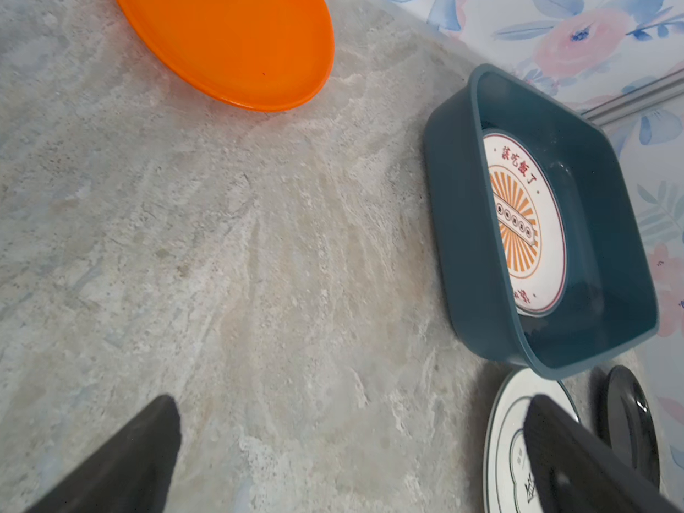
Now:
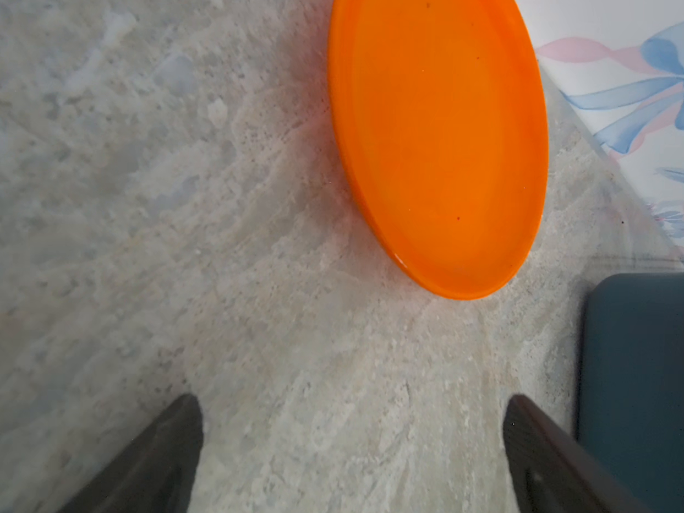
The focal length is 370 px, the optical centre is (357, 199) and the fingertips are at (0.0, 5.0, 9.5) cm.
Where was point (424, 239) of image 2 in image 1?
[230, 83]
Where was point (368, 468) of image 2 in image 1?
[222, 218]
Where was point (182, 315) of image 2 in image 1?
[57, 125]
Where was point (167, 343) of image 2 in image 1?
[50, 138]
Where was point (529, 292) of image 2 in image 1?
[357, 125]
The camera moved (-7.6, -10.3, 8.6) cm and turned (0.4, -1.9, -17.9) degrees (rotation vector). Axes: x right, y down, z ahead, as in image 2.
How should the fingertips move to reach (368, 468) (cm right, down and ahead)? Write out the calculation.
Match in image 1: (222, 218)
Lens distortion: small
With the camera's turn undone = (222, 218) rotated by (-0.4, 1.9, 17.9) degrees = (236, 180)
Shift in y = 180 - 468 = -288 px
Pixels from centre = 180 - 199 = -19 px
Depth = (focal length * move down - pixels from centre * move ahead) / shift = (370 * (-10.3) - (-19) * 8.6) / (-288) = (-3811 - (-163.4)) / (-288) = -3647.6 / (-288) = 12.7 cm
Right of the camera ~ 0.4 cm
Down from the camera ~ 8.6 cm
Offset = (right, down, depth) - fingertips = (0.4, 8.6, 12.7) - (0.0, 5.0, 9.5) = (0.4, 3.6, 3.2) cm
Between the fingers? no
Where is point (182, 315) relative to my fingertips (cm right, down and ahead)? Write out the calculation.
Match in image 1: (57, 125)
Lens distortion: small
With the camera's turn undone = (57, 125) rotated by (-0.4, 1.9, 17.9) degrees = (113, 45)
Shift in y = 45 - 315 = -270 px
Pixels from centre = 45 - 199 = -154 px
Depth = (focal length * move down - pixels from centre * move ahead) / shift = (370 * (-10.3) - (-154) * 8.6) / (-270) = (-3811 - (-1324.4)) / (-270) = -2486.6 / (-270) = 9.2 cm
Right of the camera ~ -4.3 cm
Down from the camera ~ 2.7 cm
Offset = (right, down, depth) - fingertips = (-4.3, 2.7, 9.2) - (0.0, 5.0, 9.5) = (-4.3, -2.3, -0.3) cm
Between the fingers? no
